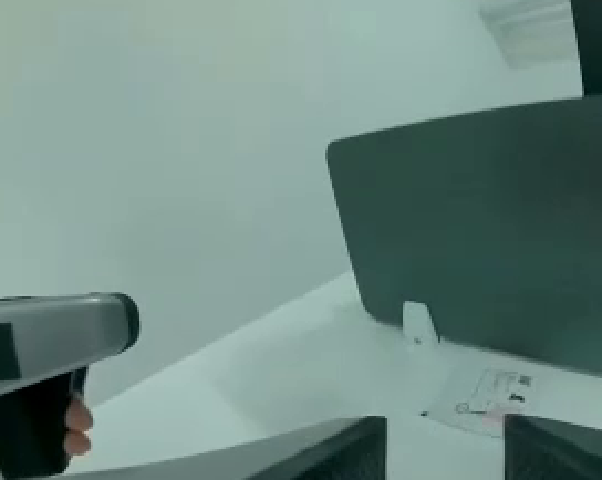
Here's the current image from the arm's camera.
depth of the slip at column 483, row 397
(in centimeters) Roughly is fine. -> About 26 cm.
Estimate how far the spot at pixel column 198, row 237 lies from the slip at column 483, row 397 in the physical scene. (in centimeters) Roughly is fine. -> About 109 cm.
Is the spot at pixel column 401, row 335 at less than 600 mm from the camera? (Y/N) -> Y.
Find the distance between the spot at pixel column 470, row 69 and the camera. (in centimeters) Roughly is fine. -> About 213 cm.
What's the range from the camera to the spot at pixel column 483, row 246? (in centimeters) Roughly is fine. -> About 27 cm.
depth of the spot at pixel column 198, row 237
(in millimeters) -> About 1206 mm.
